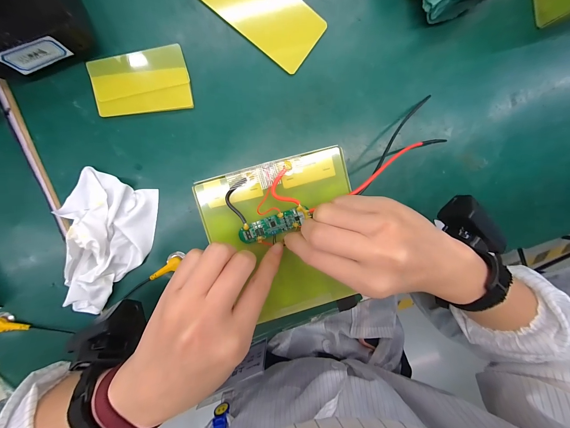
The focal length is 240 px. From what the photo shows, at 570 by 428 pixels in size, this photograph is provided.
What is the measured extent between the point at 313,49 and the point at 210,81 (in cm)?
12.0

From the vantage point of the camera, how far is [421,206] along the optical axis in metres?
0.309

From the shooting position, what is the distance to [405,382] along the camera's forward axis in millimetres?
295

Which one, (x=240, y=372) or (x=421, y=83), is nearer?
(x=421, y=83)

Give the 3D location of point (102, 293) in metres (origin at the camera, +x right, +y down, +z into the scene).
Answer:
(-0.201, 0.088, 0.266)

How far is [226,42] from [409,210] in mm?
256

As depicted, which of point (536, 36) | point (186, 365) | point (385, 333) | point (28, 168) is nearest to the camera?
point (186, 365)

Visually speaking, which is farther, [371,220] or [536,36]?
[536,36]

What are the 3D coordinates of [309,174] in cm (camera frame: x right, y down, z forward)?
(2.2, -3.6, 21.7)

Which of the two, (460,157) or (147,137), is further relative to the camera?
(460,157)

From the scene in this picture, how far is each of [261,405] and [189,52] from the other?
39.4 cm

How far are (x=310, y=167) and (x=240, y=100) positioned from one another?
124mm

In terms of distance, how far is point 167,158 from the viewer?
0.270 m

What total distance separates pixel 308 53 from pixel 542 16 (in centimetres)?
28.3

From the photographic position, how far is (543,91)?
0.305m

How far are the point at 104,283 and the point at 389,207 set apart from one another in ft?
0.976

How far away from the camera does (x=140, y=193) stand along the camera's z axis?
267 millimetres

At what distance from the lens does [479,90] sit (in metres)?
0.299

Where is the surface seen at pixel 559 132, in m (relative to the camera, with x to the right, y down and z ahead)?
(0.354, -0.105, 0.311)

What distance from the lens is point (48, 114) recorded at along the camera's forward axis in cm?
25.4

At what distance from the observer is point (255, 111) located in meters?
0.274

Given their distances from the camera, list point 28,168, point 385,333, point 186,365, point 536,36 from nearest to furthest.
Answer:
1. point 186,365
2. point 28,168
3. point 536,36
4. point 385,333

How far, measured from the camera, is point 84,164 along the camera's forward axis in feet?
0.838
